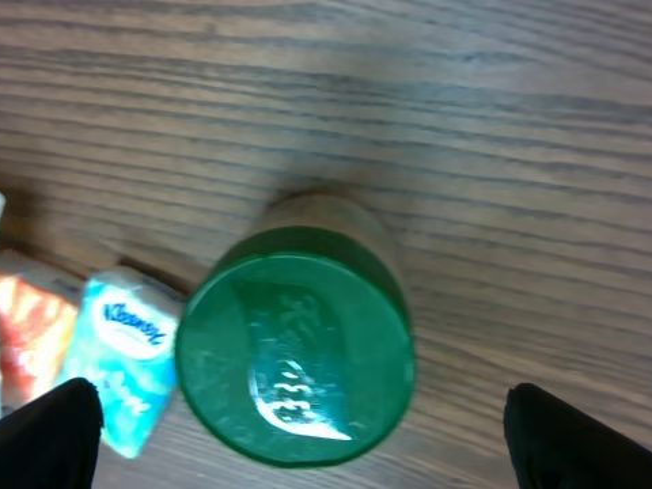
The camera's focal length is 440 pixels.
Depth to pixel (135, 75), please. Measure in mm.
180 mm.

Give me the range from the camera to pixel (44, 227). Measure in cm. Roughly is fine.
20 cm.

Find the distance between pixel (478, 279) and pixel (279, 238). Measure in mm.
112 mm.

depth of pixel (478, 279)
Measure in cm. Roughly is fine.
19 cm.

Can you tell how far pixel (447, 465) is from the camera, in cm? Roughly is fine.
22 cm.

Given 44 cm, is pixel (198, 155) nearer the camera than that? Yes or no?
Yes.

